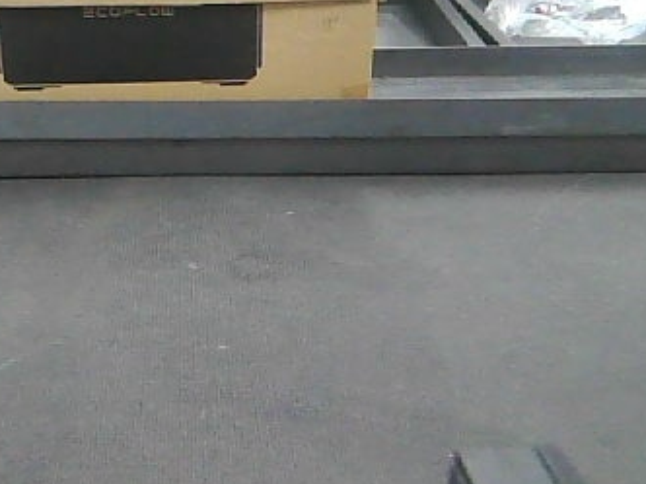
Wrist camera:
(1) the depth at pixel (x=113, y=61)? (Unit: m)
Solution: 0.881 meters
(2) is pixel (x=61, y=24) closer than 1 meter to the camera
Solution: Yes
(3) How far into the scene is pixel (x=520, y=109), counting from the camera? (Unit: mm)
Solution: 925 millimeters
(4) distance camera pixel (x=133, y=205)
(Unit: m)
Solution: 0.861 meters
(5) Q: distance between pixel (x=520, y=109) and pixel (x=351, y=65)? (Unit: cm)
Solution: 16.0 centimeters
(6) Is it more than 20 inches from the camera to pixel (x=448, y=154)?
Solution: Yes
